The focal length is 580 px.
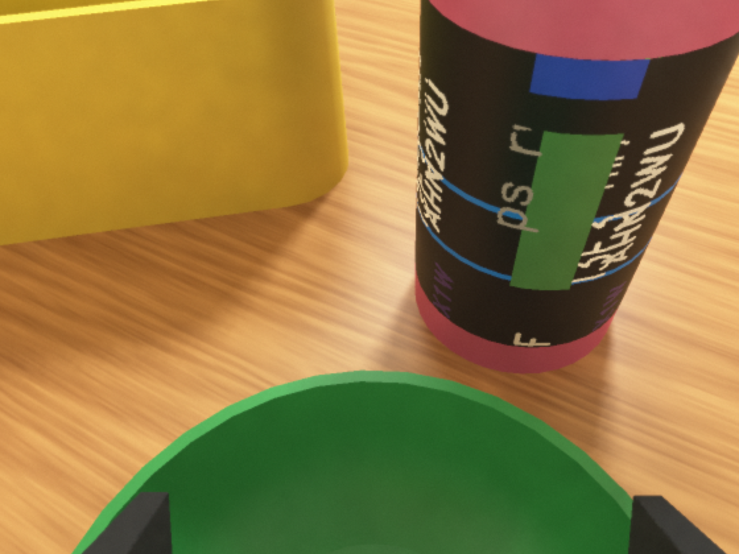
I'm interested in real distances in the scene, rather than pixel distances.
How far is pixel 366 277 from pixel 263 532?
3.75 inches

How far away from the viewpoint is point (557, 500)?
12.6 centimetres

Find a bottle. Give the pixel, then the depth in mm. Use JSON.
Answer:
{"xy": [557, 144], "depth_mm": 115}

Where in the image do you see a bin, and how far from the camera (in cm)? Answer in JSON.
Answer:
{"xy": [137, 99], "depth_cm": 19.0}

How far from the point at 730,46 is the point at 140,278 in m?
0.19

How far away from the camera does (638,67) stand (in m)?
0.10

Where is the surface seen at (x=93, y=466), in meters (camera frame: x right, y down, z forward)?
(-0.080, 0.055, 0.167)

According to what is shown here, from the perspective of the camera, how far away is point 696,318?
19.0cm

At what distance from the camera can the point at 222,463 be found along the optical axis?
0.13 metres

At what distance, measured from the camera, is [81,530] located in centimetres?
15.6

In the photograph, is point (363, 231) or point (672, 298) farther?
point (363, 231)

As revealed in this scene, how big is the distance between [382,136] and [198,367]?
0.13m

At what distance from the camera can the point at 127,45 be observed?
0.18m

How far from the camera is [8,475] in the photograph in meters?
0.17

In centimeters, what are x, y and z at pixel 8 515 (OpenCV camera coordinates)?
(-10.0, 6.6, 15.9)

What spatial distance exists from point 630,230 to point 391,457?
0.260 feet

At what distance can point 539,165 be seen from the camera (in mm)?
120
